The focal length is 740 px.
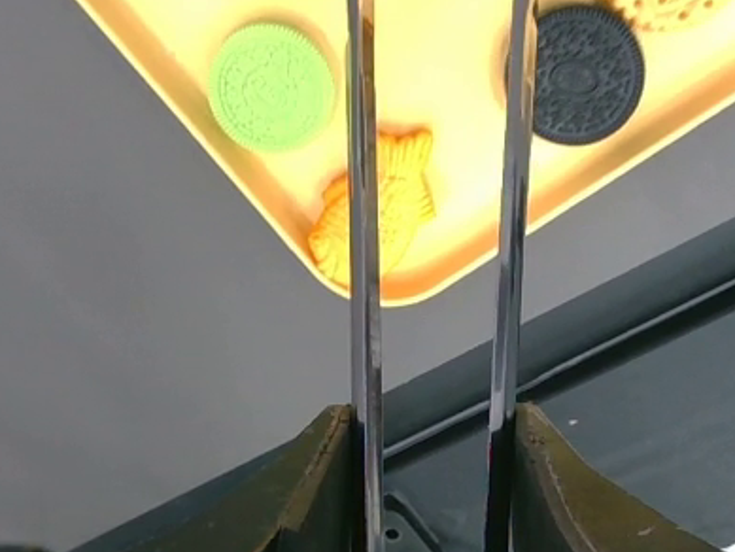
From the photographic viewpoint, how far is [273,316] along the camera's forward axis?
0.31 m

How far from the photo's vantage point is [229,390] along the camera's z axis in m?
0.33

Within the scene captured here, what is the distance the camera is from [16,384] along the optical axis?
1.112 ft

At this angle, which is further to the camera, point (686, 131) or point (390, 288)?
point (390, 288)

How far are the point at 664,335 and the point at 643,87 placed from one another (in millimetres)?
109

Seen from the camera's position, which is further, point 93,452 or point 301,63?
point 93,452

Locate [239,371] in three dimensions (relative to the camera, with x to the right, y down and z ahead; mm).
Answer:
(-55, 42, 324)

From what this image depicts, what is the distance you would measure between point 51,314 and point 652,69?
25.7 centimetres

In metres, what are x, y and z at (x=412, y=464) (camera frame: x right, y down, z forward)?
(0.021, 0.087, 0.336)

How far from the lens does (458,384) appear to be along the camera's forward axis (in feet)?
1.07

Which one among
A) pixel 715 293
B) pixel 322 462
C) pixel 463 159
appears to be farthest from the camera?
pixel 715 293

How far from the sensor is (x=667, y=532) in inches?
3.00

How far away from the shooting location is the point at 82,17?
269 millimetres

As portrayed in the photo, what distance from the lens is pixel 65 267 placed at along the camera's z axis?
31.1 centimetres

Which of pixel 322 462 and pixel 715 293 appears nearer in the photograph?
pixel 322 462

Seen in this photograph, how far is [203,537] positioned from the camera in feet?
0.27

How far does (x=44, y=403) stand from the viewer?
342mm

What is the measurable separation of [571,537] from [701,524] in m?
0.30

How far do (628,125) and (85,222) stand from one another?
210 mm

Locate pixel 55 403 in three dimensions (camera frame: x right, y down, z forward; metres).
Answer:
(-0.141, 0.058, 0.342)

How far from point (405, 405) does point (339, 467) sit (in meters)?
0.23

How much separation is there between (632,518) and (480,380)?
0.25 meters

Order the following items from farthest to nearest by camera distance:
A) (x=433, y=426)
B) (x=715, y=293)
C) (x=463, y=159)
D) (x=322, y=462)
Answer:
(x=433, y=426)
(x=715, y=293)
(x=463, y=159)
(x=322, y=462)
